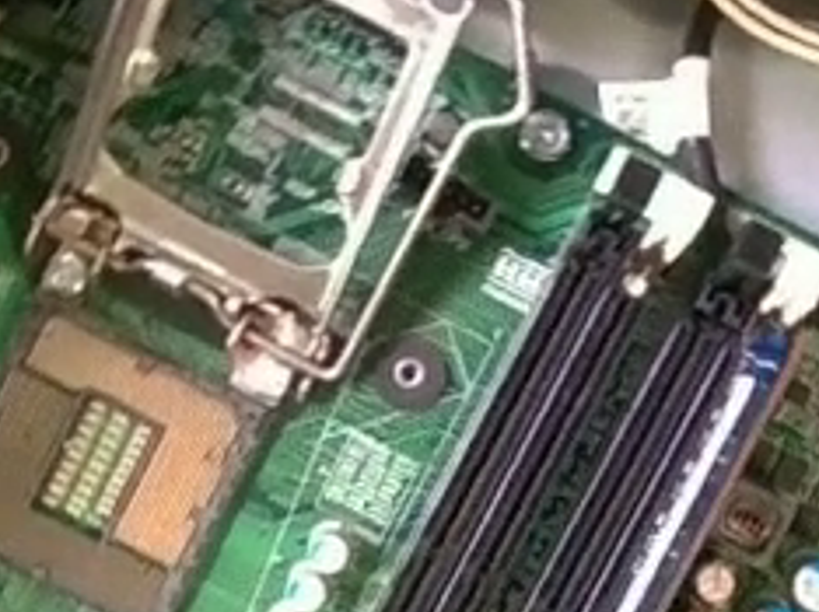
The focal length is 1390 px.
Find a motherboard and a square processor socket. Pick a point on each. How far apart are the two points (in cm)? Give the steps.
Motherboard: pixel (26, 414), depth ~ 21.9 cm
Square processor socket: pixel (96, 480), depth ~ 22.2 cm
Difference across the image ~ 1.5 cm
Depth difference = 22.2 - 21.9 = 0.3 cm
Total distance = sqrt(difference across the image**2 + depth difference**2) = sqrt(1.5**2 + 0.3**2) = 1.5 cm
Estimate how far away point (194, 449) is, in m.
0.22
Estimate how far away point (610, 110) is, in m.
0.23
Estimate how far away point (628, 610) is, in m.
0.21
